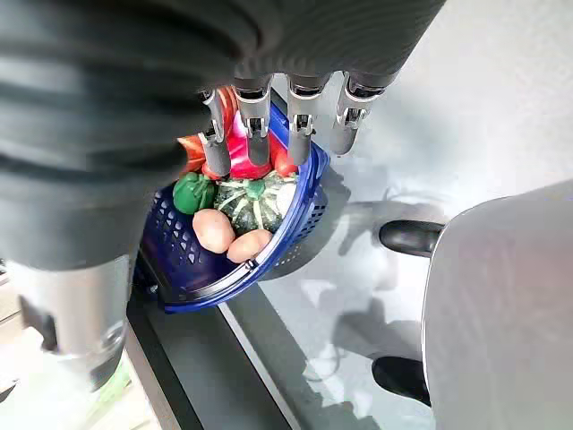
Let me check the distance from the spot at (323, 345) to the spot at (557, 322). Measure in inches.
approximately 20.0 in
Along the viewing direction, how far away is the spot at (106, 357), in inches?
approximately 2.9 in
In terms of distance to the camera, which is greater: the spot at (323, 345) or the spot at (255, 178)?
the spot at (323, 345)
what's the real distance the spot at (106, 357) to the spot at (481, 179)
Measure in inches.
approximately 24.0 in
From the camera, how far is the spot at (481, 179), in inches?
approximately 19.9 in
